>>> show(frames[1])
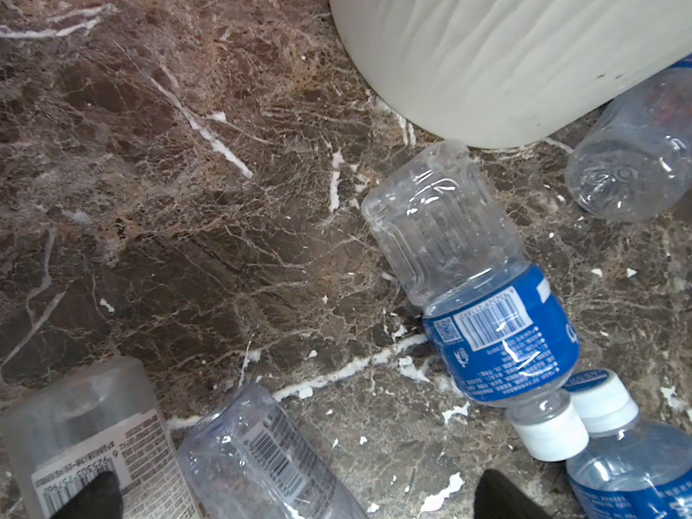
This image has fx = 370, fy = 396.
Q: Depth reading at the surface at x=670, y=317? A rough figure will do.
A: Roughly 30 cm.
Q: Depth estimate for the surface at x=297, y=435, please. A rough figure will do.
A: About 16 cm.
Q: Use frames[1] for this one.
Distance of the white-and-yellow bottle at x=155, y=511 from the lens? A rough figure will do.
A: It's about 13 cm away.
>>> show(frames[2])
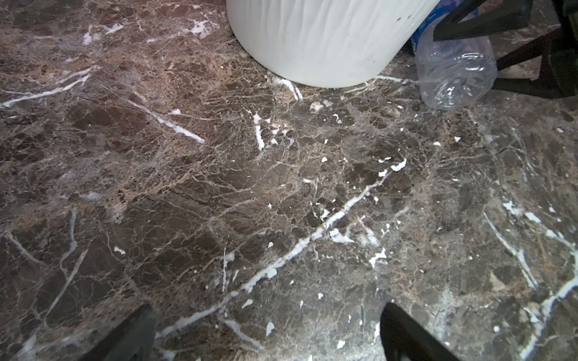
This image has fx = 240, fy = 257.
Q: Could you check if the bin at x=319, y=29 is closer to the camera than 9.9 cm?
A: no
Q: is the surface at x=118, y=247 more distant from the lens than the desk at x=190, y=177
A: no
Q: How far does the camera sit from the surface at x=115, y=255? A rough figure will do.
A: 17 cm.
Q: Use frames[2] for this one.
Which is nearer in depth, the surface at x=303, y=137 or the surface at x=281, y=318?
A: The surface at x=281, y=318 is closer.
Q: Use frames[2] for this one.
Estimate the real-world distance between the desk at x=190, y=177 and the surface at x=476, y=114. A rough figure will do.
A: Approximately 33 cm.
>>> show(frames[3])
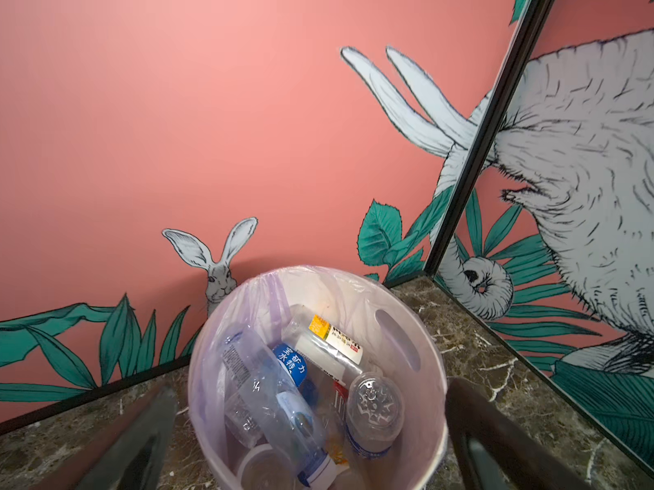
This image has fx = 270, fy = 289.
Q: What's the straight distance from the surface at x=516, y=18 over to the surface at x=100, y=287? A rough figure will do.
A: Somewhere around 93 cm.
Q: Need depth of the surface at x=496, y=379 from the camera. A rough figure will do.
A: Depth: 65 cm.
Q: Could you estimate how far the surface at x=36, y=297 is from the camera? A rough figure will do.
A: That's 39 cm.
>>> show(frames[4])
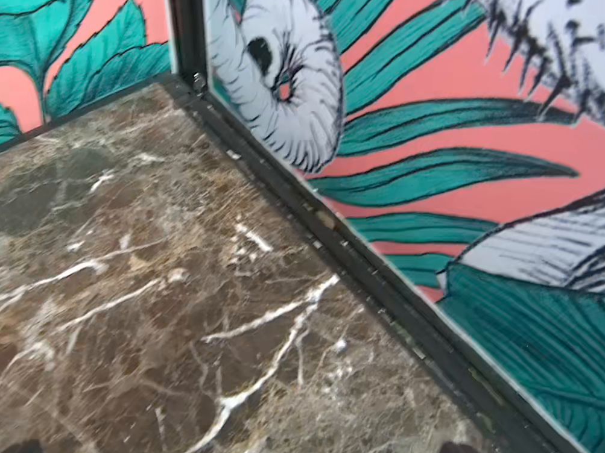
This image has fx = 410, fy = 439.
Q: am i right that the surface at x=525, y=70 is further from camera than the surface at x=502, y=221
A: no
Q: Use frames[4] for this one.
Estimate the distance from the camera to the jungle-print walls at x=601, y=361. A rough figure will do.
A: I'd estimate 29 cm.
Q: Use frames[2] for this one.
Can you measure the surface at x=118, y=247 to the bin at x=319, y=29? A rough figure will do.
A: About 23 cm.
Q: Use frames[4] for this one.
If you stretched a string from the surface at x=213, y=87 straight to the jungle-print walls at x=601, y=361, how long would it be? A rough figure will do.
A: Best guess: 45 cm.
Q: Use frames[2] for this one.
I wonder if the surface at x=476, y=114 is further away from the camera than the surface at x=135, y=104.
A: yes
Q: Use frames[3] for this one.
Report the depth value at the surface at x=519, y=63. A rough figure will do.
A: Depth: 62 cm.
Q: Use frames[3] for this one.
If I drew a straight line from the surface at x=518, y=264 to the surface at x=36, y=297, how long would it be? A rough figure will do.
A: Roughly 98 cm.
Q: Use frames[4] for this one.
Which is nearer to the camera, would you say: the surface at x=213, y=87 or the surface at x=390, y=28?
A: The surface at x=390, y=28 is in front.
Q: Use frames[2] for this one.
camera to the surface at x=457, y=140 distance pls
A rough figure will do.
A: About 29 cm.
